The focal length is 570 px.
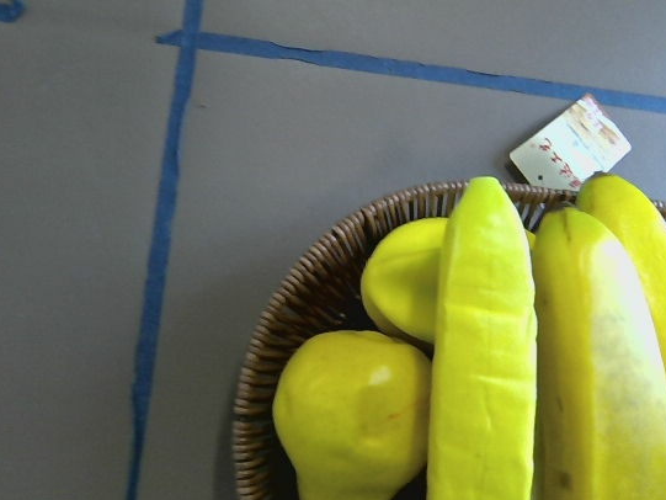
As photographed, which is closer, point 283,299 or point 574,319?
point 574,319

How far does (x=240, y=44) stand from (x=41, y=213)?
0.139 m

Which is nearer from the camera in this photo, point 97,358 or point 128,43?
point 97,358

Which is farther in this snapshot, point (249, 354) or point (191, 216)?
point (191, 216)

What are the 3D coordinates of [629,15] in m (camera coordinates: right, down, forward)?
(0.186, -0.147, 0.362)

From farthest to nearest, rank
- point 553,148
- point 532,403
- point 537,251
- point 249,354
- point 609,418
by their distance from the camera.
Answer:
1. point 553,148
2. point 249,354
3. point 537,251
4. point 609,418
5. point 532,403

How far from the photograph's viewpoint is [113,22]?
301 millimetres

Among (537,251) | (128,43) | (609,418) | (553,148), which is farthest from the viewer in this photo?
(553,148)

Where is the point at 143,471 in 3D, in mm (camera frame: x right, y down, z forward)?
(-93, 109, 277)

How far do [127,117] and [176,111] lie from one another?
26 mm

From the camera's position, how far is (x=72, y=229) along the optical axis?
28.5 cm

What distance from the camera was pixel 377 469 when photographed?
218 mm

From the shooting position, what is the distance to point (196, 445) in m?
0.283

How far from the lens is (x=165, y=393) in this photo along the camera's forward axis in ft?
0.930

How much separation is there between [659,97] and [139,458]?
14.36 inches

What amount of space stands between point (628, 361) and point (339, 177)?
0.546 feet

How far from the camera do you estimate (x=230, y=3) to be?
31.4 centimetres

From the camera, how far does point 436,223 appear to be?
0.858 feet

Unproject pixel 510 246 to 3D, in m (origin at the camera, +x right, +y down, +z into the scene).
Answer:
(0.060, -0.001, 0.197)

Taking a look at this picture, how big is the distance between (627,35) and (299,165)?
0.738ft

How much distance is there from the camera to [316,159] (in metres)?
0.313

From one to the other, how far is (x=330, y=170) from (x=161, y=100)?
9.8 centimetres

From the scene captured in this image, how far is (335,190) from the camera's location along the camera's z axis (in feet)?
1.024
